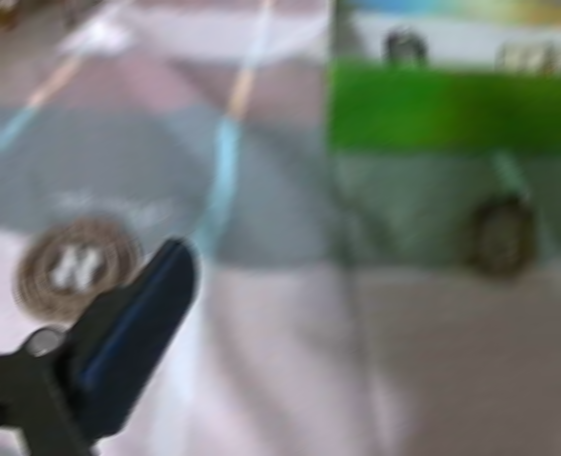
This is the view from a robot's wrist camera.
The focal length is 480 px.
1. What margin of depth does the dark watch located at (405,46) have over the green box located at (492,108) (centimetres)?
Approx. 13.2 cm.
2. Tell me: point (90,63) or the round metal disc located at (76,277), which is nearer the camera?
The round metal disc located at (76,277).
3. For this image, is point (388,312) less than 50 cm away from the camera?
Yes.
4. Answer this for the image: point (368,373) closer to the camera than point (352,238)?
Yes.
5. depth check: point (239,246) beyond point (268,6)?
No.
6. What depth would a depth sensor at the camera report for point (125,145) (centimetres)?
Approx. 35.6 cm.
